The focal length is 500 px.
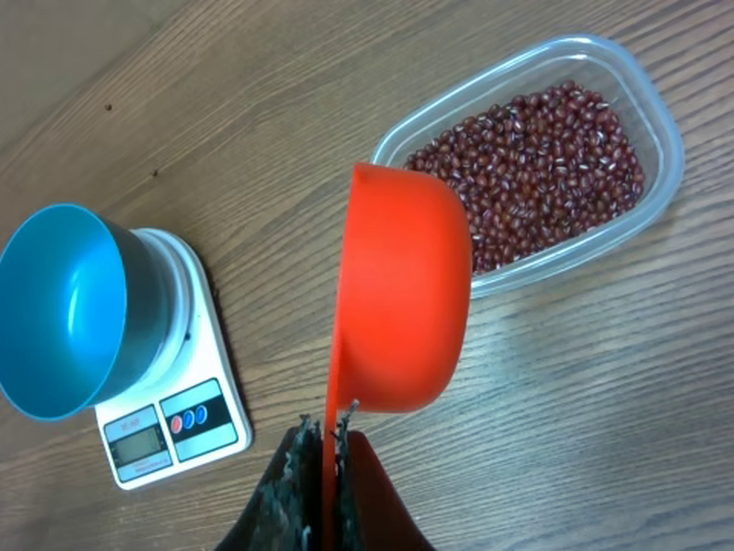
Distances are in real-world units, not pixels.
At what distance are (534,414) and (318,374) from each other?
0.521ft

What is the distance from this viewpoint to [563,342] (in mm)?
325

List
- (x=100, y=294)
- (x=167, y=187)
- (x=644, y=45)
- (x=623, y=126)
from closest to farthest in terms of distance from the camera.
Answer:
1. (x=623, y=126)
2. (x=644, y=45)
3. (x=100, y=294)
4. (x=167, y=187)

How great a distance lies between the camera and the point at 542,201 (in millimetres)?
299

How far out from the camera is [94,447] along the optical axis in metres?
0.471

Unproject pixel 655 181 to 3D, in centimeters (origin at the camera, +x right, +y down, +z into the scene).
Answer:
(14.9, -4.9, 26.5)

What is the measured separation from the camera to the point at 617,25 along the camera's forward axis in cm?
33.4

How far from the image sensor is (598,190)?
0.963 ft

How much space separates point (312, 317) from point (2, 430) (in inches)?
16.25

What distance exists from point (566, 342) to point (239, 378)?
25.7 cm

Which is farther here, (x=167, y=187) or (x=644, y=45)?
(x=167, y=187)

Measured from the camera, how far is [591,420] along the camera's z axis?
0.314 meters

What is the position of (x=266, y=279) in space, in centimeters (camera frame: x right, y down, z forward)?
(-8.5, 0.3, 41.7)

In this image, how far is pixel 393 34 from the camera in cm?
39.7

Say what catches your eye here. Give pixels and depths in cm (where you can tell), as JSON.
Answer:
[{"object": "beans", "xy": [535, 161], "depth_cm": 29.9}, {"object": "clear tub", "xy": [662, 146]}, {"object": "red scoop", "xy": [405, 291], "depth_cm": 9.2}]

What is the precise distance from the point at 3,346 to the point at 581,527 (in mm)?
456

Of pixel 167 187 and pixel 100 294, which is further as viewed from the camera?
pixel 167 187

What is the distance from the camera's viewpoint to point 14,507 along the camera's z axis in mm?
507
